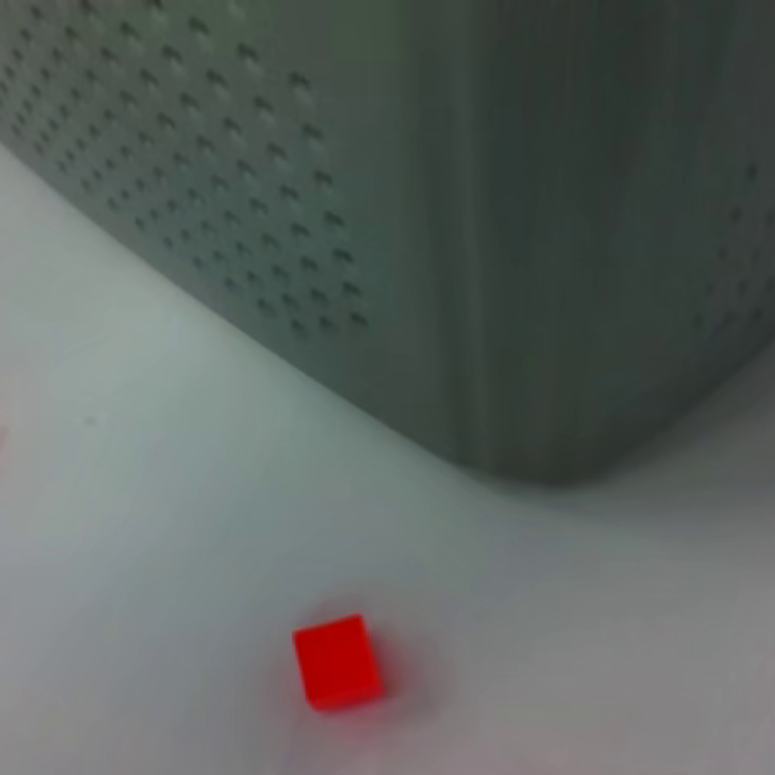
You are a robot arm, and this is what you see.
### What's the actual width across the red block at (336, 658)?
1.6 centimeters.

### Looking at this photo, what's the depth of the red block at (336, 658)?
21.4 centimeters.

